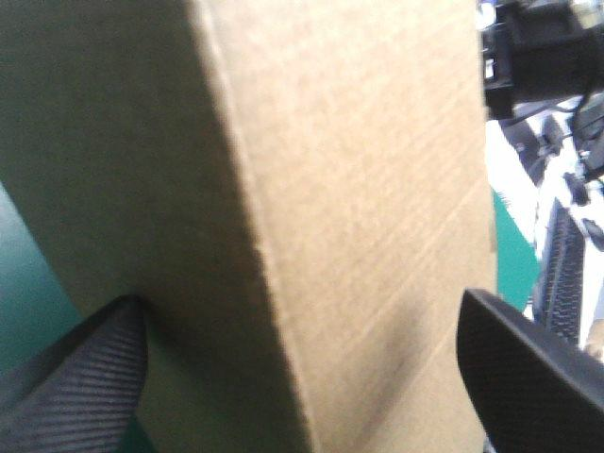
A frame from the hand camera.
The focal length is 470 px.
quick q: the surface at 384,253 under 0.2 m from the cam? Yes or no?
yes
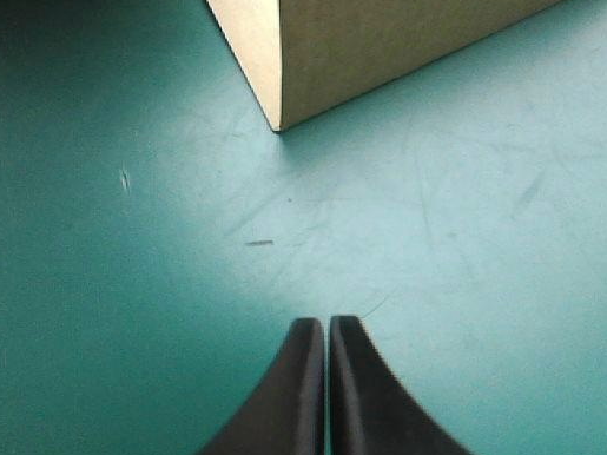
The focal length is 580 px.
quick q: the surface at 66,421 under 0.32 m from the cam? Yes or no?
yes
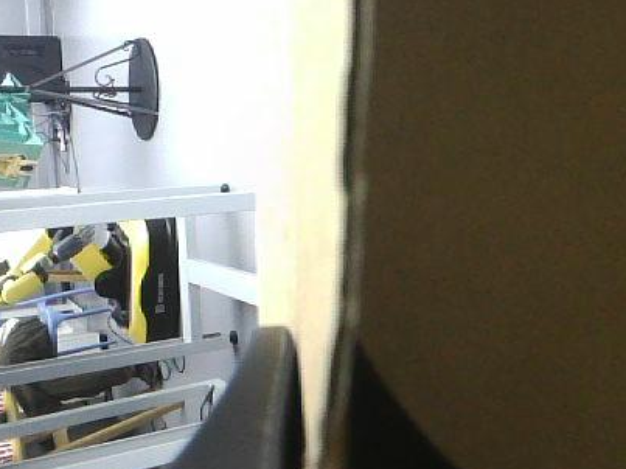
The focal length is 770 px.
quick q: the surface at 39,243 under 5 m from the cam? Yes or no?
yes
